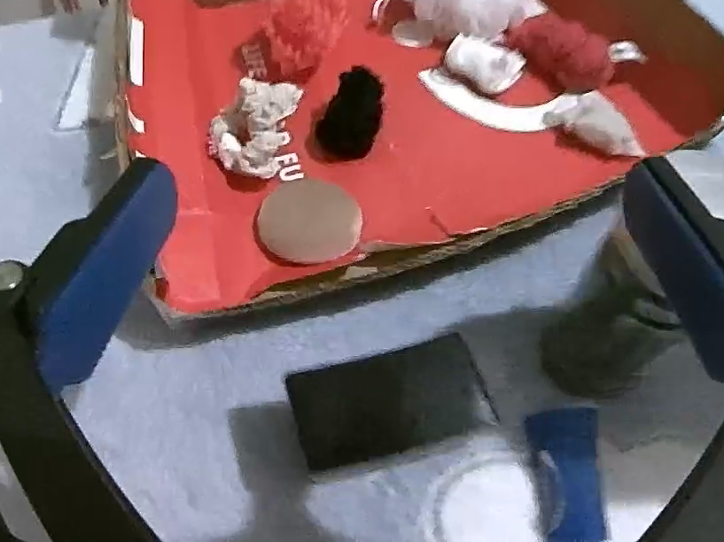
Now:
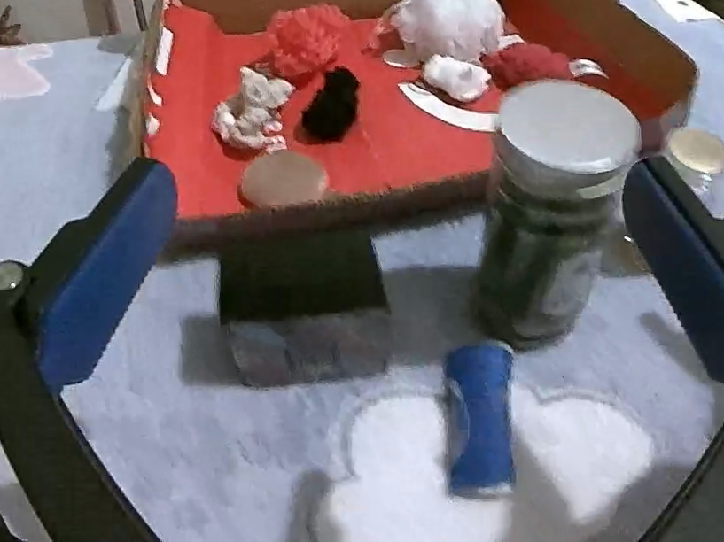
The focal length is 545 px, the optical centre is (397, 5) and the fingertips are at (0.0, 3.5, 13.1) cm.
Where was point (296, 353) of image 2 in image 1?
[369, 443]
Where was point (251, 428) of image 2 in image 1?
[332, 526]
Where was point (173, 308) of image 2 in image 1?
[214, 400]
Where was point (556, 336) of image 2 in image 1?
[636, 384]
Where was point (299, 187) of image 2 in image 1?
[332, 232]
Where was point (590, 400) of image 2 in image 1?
[670, 441]
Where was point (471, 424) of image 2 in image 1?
[565, 494]
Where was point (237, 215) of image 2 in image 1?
[265, 276]
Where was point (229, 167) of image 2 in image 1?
[239, 203]
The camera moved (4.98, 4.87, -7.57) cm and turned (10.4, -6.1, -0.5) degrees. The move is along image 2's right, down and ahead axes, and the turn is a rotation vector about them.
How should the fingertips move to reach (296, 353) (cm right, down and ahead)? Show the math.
Match in image 1: (369, 443)
Lens distortion: too large to triangulate
Depth by eye: about 18.8 cm
Right of the camera: about -4.2 cm
Down from the camera: about 14.3 cm
Offset = (right, down, depth) - fingertips = (-4.2, 14.3, 18.8) - (0.0, 3.5, 13.1) = (-4.2, 10.8, 5.7) cm
Would the fingertips close on that exact spot? no
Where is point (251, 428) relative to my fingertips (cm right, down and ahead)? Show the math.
Match in image 1: (332, 526)
Lens distortion: too large to triangulate
Depth by eye: about 17.9 cm
Right of the camera: about -6.4 cm
Down from the camera: about 18.6 cm
Offset = (right, down, depth) - fingertips = (-6.4, 18.6, 17.9) - (0.0, 3.5, 13.1) = (-6.4, 15.1, 4.8) cm
Would the fingertips close on that exact spot? no
